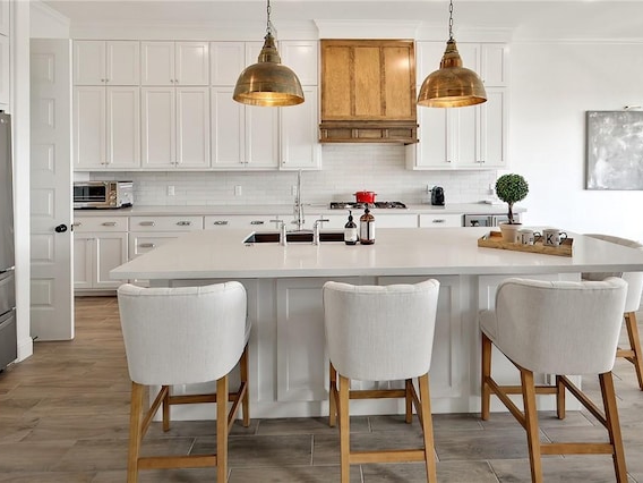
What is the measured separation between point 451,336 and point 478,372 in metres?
0.25

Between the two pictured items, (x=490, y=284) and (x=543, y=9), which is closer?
(x=490, y=284)

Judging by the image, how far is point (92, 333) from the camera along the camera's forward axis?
4.35m

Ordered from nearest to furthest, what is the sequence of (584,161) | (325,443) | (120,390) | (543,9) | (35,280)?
(325,443) → (120,390) → (35,280) → (543,9) → (584,161)

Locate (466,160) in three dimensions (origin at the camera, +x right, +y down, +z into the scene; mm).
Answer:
(1623, -903, 5884)

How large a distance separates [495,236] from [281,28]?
3.83 meters

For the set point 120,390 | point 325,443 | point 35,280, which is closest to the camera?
point 325,443

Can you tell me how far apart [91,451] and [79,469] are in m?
0.15

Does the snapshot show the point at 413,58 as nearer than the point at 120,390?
No

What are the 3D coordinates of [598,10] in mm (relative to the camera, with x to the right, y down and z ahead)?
(2790, -2321, 5291)

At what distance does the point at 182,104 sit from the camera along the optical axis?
5.77 m

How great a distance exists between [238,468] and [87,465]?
0.66 m

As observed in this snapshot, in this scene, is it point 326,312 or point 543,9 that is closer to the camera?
point 326,312

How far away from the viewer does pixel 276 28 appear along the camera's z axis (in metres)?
5.69

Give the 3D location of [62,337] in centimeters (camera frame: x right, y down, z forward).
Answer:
(-201, 74, 417)

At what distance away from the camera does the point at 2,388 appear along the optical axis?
3.20m

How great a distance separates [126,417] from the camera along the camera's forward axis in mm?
2800

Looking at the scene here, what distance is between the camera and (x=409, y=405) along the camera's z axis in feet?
8.64

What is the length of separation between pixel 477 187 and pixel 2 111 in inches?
190

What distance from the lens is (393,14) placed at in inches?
211

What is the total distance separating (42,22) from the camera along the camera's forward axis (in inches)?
210

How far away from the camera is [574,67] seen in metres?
6.31

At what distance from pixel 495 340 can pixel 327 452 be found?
904mm
